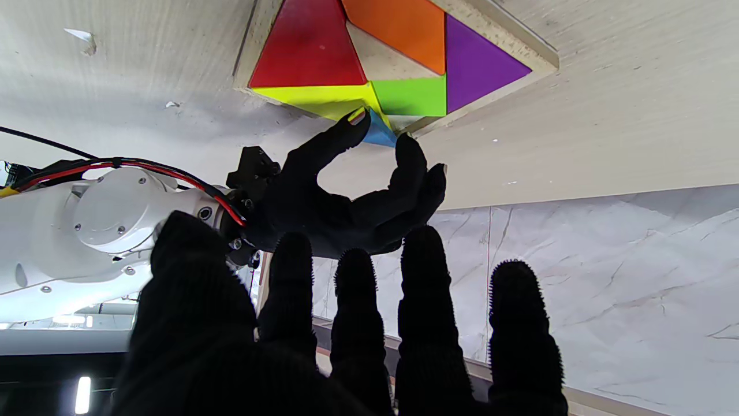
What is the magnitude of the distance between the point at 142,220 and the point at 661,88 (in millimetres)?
383

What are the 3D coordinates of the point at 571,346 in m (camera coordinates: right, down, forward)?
(0.310, 0.192, 0.461)

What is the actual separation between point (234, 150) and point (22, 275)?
0.809 feet

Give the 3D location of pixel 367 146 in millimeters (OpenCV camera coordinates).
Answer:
(7, -78, 354)

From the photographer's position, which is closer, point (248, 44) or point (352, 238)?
point (248, 44)

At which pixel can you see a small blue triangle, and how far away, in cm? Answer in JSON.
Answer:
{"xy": [380, 132], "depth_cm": 26.6}

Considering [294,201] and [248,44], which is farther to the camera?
[294,201]

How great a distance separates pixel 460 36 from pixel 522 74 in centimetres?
5.0

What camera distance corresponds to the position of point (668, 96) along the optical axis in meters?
0.207

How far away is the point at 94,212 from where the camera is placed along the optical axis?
254 millimetres

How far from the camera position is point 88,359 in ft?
13.717

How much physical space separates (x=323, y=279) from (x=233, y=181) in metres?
0.664

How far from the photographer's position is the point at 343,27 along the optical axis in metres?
0.168

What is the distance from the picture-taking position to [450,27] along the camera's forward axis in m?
0.162

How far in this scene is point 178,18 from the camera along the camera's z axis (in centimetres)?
19.6

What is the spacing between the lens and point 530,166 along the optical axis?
346mm

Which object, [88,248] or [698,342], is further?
[698,342]

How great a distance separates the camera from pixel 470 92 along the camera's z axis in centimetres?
21.0
